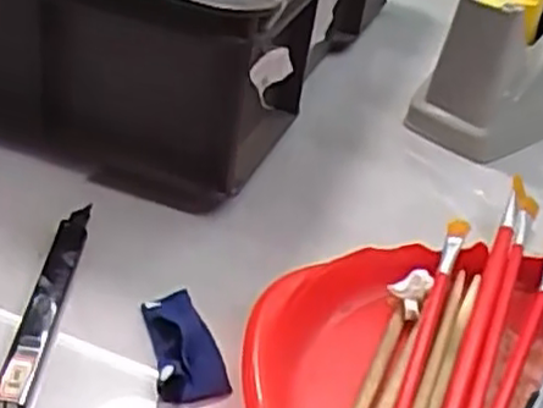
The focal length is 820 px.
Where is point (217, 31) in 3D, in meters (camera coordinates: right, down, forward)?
(-0.027, -0.085, 0.402)

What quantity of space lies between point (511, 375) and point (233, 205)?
172mm

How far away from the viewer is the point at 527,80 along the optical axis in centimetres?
55.5

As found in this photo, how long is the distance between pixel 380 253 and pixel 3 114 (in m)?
0.239

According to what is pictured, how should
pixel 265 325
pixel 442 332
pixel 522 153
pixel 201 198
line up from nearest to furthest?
1. pixel 265 325
2. pixel 442 332
3. pixel 201 198
4. pixel 522 153

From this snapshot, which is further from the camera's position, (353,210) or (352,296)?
(353,210)

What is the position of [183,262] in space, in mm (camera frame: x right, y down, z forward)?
(-45, 30, 422)

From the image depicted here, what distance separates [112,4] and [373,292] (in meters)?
0.193

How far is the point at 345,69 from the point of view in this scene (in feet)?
2.238

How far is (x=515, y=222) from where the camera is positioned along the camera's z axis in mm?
453

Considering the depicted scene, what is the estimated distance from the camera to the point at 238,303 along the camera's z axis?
15.77 inches

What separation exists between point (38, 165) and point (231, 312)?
0.164m

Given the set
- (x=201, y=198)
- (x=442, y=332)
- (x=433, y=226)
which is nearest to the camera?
(x=442, y=332)

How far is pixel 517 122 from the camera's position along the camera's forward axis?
565mm

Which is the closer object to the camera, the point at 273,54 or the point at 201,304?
the point at 201,304

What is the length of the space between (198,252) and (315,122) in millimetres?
165

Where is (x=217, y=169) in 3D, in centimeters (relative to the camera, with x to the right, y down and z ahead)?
(-3.0, -1.9, 45.1)

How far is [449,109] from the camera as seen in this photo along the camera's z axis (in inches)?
22.40

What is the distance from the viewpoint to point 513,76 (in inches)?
21.64

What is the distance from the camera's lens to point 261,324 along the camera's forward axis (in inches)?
13.58

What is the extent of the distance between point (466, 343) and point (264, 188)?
15.7 cm

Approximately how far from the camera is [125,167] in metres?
0.469

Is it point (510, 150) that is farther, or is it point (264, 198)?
point (510, 150)
